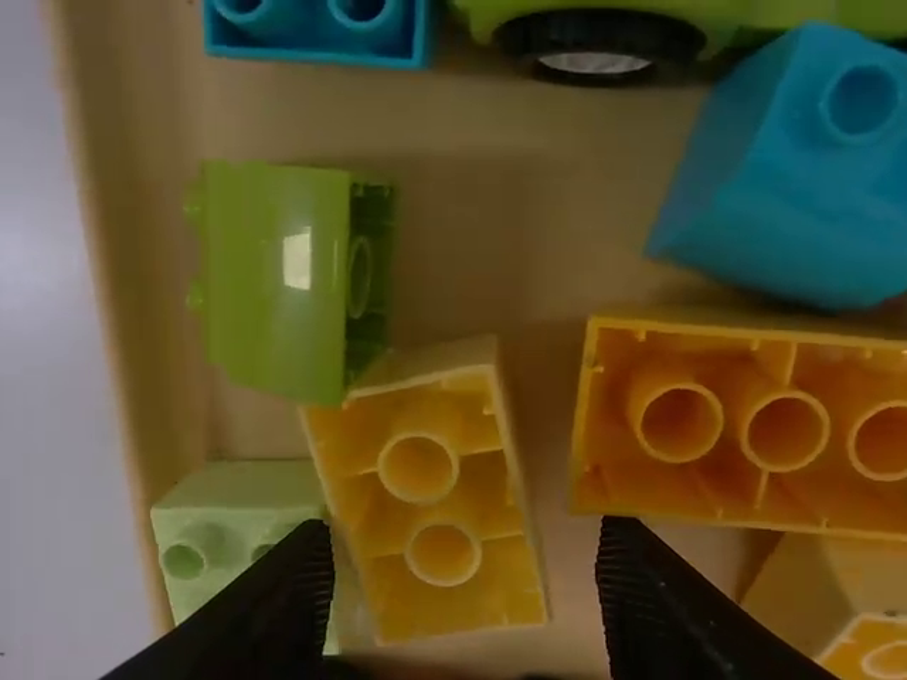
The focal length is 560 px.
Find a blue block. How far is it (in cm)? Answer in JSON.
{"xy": [785, 206], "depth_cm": 7.9}
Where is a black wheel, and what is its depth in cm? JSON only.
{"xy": [597, 48], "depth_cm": 7.6}
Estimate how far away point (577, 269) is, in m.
0.11
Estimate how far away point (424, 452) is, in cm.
9.5
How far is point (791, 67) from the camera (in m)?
0.07
